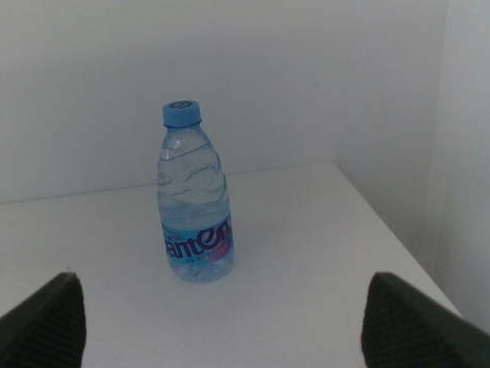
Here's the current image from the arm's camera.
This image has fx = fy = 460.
Which of the bottle at (192, 183) or the blue cap at (181, 111) would a wiper moving upward from the image's bottom border reach sooner?
Answer:
the bottle
Which of the blue cap at (181, 111) or the bottle at (192, 183) would need the larger backdrop to be photographed in full?
Answer:
the bottle
Would someone be mistaken to describe the blue cap at (181, 111) as smaller than the bottle at (192, 183)?
Answer:
no
